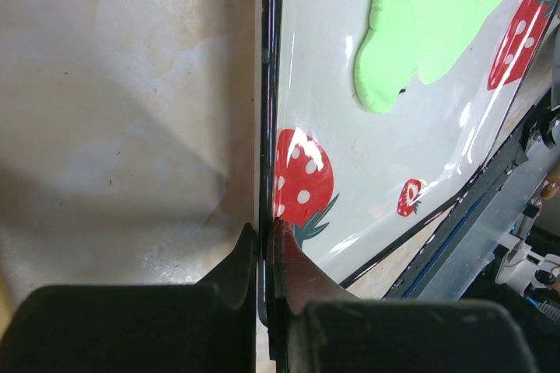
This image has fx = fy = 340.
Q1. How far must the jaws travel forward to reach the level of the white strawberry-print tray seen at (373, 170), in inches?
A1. About 2.2 inches.

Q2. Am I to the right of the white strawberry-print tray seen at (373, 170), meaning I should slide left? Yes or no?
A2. no

